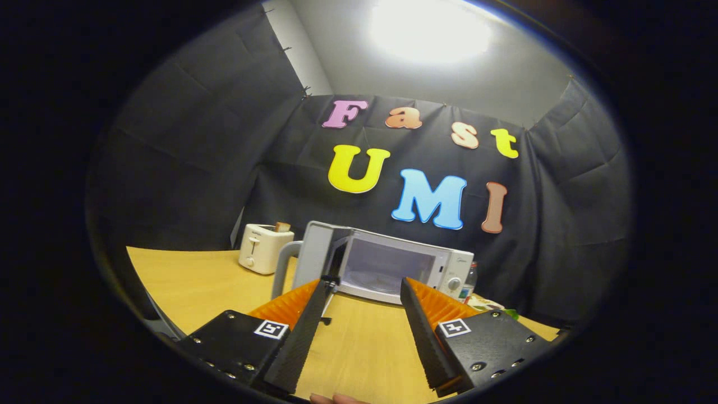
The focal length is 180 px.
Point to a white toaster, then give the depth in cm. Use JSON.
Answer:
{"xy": [263, 247], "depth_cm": 47.9}

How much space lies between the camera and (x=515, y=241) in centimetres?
70.4

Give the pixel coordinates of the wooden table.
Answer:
(184,281)

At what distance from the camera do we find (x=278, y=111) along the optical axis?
3.123ft

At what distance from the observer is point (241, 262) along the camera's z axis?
0.465 meters

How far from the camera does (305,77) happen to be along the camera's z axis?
153.8 cm

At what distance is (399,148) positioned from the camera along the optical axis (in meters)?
0.929

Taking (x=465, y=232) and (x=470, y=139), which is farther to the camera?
(x=470, y=139)

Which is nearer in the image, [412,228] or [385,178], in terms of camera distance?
[412,228]

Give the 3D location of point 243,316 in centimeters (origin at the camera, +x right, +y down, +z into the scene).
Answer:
(-6.2, 6.3, 6.3)

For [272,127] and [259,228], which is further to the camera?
[272,127]

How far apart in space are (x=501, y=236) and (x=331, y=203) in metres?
0.889

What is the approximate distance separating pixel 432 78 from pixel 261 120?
2.126m

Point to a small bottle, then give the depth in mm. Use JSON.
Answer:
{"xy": [468, 283], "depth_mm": 445}

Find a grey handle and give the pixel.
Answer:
[282,264]

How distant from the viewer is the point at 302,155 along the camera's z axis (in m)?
0.968

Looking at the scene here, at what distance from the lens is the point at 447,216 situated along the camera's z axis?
78.5cm

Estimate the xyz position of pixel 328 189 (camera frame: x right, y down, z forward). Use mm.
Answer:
(-176, -111, 897)

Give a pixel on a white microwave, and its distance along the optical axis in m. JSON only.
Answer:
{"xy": [392, 266], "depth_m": 0.626}

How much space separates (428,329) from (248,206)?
3.596ft

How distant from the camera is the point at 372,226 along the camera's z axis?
84.0 cm

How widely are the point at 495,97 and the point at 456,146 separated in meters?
1.807
